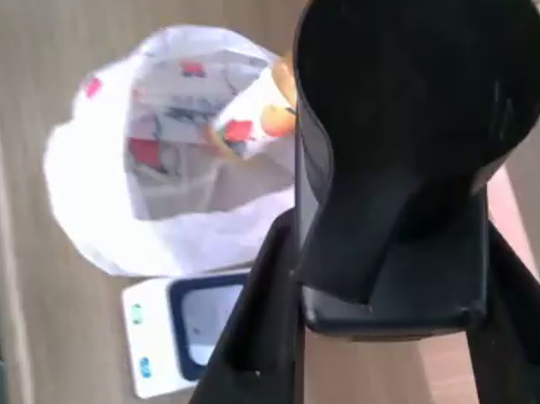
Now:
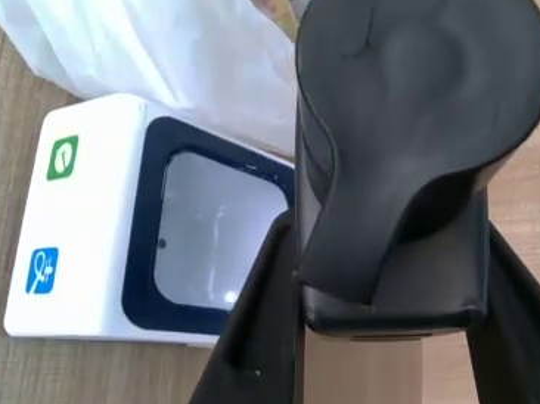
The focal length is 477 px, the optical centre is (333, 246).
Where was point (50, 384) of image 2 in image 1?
out of view
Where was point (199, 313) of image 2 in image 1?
hidden
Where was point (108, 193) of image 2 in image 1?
[160, 327]
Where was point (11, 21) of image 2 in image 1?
[96, 257]
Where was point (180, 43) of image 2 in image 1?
[167, 252]
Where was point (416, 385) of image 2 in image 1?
[422, 351]
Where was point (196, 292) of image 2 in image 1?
hidden
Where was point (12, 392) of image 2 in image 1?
out of view
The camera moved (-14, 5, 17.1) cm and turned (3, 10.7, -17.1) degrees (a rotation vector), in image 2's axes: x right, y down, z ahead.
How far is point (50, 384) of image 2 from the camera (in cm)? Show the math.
In image 1: out of view, so can't triangulate
Depth ~ 20.2 cm
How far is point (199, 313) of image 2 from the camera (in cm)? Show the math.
In image 1: hidden, so can't triangulate
Depth ~ 19.4 cm
